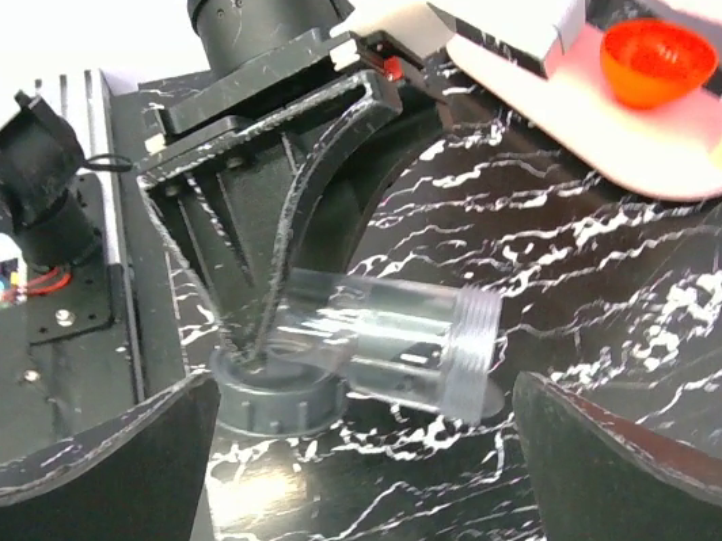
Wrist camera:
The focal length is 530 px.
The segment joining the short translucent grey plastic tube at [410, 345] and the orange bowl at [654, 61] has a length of 53.0 cm.
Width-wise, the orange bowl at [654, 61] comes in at 10.4 cm.
